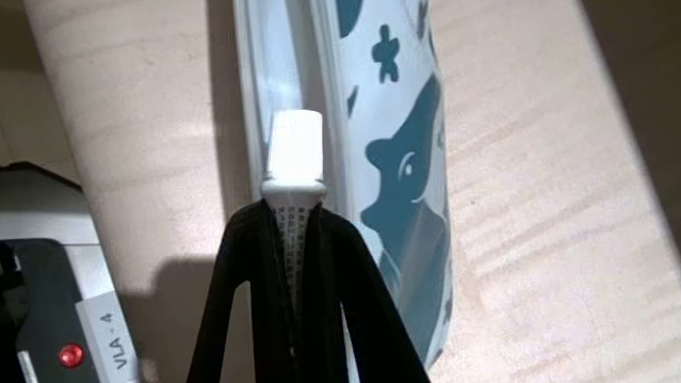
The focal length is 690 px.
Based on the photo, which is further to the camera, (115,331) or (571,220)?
(115,331)

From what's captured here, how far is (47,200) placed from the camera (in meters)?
0.76

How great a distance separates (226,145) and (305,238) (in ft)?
0.52

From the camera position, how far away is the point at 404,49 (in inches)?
6.04

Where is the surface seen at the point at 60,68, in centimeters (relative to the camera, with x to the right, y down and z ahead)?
(-11.5, -5.1, 27.1)

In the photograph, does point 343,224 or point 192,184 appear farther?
point 192,184

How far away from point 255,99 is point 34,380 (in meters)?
0.72

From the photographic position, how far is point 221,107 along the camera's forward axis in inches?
10.46

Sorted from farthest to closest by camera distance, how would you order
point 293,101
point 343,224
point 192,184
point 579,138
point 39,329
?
point 39,329
point 579,138
point 192,184
point 293,101
point 343,224

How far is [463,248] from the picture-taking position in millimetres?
271

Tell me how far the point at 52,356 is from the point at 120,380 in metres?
0.08

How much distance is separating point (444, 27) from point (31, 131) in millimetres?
905

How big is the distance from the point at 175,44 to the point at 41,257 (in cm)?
57.8

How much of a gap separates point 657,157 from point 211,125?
0.574 feet

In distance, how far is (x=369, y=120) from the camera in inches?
5.62

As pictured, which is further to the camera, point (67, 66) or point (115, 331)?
point (115, 331)

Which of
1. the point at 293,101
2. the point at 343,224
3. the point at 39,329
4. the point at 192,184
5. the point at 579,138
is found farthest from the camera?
the point at 39,329

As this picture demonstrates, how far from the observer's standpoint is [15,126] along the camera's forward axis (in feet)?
3.35

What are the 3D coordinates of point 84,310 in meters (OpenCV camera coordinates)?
(-0.293, 0.135, 0.746)

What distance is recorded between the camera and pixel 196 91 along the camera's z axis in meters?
0.27

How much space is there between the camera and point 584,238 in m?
0.28

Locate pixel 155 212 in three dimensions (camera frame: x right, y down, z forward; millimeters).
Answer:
(-72, 8, 257)

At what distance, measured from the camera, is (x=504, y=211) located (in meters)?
0.28
